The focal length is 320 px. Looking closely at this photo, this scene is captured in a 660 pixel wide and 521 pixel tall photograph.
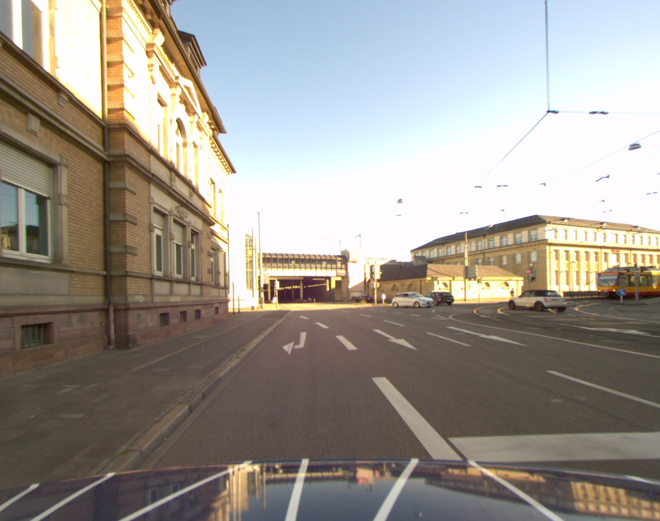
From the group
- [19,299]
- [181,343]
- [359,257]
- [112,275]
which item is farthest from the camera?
[359,257]

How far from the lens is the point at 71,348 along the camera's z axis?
6.61 m

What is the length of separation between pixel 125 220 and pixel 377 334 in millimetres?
9243

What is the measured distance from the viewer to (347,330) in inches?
552

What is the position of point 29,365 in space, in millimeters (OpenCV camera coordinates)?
(-5641, 1961, 5465)

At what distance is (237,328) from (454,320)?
1104cm

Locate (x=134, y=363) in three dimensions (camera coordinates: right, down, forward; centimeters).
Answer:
(-459, 240, 703)

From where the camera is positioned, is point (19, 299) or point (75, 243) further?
point (75, 243)

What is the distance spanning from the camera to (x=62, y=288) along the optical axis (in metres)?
6.56

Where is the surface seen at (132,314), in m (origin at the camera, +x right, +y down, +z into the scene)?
(-5.67, 1.55, 8.71)

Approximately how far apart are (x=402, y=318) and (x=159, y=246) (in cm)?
1334

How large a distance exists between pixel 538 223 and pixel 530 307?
4676cm

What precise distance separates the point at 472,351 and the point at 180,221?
1072cm

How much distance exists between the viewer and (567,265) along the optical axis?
6240 centimetres

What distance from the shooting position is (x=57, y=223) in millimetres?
6659

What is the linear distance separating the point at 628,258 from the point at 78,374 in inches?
3603

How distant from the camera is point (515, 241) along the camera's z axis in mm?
66012

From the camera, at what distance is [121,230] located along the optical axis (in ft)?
27.2

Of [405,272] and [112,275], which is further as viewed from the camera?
[405,272]

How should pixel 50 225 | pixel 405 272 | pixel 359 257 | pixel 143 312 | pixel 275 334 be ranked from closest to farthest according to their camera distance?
1. pixel 50 225
2. pixel 143 312
3. pixel 275 334
4. pixel 405 272
5. pixel 359 257

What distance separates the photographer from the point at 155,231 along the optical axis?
35.1 feet

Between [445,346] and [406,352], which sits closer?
[406,352]

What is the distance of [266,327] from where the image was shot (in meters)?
15.5
